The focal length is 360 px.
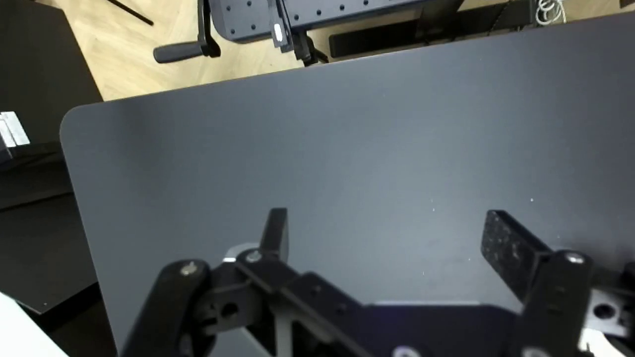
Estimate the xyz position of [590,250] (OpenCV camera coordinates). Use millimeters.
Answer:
(348, 91, 468)

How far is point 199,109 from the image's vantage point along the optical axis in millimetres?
538

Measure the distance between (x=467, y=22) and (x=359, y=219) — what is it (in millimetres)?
873

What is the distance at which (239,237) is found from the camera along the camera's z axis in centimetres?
56.5

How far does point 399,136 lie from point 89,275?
1.078 m

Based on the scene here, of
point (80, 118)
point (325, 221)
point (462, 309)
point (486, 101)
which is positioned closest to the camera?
point (462, 309)

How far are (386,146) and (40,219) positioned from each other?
134.8 centimetres

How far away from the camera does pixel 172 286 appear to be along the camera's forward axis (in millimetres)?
100

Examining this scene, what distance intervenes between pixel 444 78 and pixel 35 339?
1.183 m

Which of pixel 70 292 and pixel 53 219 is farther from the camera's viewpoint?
pixel 53 219

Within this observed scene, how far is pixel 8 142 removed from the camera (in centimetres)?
108.6

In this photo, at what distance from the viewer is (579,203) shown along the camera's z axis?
0.459 metres

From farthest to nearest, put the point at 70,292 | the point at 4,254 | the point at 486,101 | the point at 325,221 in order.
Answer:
1. the point at 4,254
2. the point at 70,292
3. the point at 325,221
4. the point at 486,101

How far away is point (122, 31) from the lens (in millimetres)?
1422

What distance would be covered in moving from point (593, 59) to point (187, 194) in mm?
569

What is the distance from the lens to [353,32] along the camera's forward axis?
3.851ft

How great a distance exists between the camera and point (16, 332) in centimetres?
97.7

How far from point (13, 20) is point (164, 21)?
0.479 metres

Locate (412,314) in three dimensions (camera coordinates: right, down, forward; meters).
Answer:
(0.024, 0.034, 0.093)

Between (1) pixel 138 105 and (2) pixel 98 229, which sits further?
(2) pixel 98 229

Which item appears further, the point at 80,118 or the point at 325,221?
the point at 80,118

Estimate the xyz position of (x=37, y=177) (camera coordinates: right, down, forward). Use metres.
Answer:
(-1.057, -0.009, 1.367)

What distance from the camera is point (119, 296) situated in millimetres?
640
